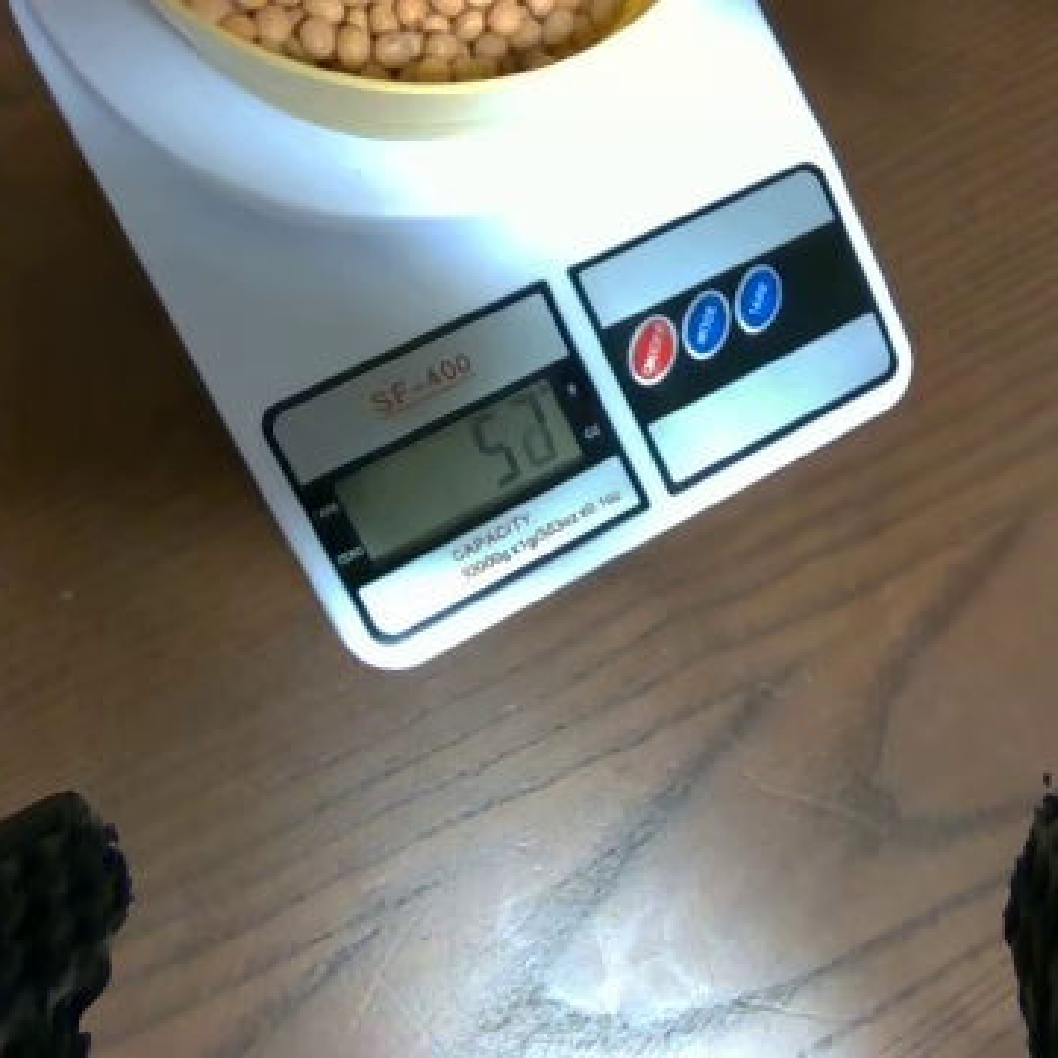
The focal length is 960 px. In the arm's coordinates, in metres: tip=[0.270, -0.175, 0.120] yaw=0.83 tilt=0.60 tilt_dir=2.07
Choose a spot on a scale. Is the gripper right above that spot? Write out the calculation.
Scale: at (536, 324)
Spot straight below the gripper: (453, 733)
Error right in the picture ≈ 0.013 m
Error up in the picture ≈ 0.089 m
Picture right, in the arm's axes = (cos(yaw), sin(yaw)) = (cos(0.83), sin(0.83)) = (0.675, 0.738)
Picture up, in the arm's axes = (-sin(yaw), cos(yaw)) = (-0.738, 0.675)
Move = error right × picture right + error up × picture up = 0.013 × (0.675, 0.738) + 0.089 × (-0.738, 0.675) = (-0.057, 0.070) m
New position = tip + move = (0.270, -0.175) + (-0.057, 0.070) = (0.213, -0.105) m
Length of the move = √((-0.057)² + 0.070²) = 0.090 m
Lined up (within 0.02 m)? 0.090 ≥ 0.02, so no
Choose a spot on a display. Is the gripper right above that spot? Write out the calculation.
Display: at (445, 480)
Spot straight below the gripper: (453, 733)
Error right in the picture ≈ -0.005 m
Error up in the picture ≈ 0.055 m
Picture right, in the arm's axes = (cos(yaw), sin(yaw)) = (cos(0.83), sin(0.83)) = (0.675, 0.738)
Picture up, in the arm's axes = (-sin(yaw), cos(yaw)) = (-0.738, 0.675)
Move = error right × picture right + error up × picture up = -0.005 × (0.675, 0.738) + 0.055 × (-0.738, 0.675) = (-0.044, 0.033) m
New position = tip + move = (0.270, -0.175) + (-0.044, 0.033) = (0.226, -0.142) m
Length of the move = √((-0.044)² + 0.033²) = 0.055 m
Lined up (within 0.02 m)? 0.055 ≥ 0.02, so no
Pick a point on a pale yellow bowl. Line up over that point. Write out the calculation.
Pale yellow bowl: at (354, 104)
Spot straight below the gripper: (453, 733)
Error right in the picture ≈ -0.026 m
Error up in the picture ≈ 0.109 m
Picture right, in the arm's axes = (cos(yaw), sin(yaw)) = (cos(0.83), sin(0.83)) = (0.675, 0.738)
Picture up, in the arm's axes = (-sin(yaw), cos(yaw)) = (-0.738, 0.675)
Move = error right × picture right + error up × picture up = -0.026 × (0.675, 0.738) + 0.109 × (-0.738, 0.675) = (-0.098, 0.054) m
New position = tip + move = (0.270, -0.175) + (-0.098, 0.054) = (0.172, -0.121) m
Length of the move = √((-0.098)² + 0.054²) = 0.112 m
Already lined up (within 0.02 m)? 0.112 ≥ 0.02, so no
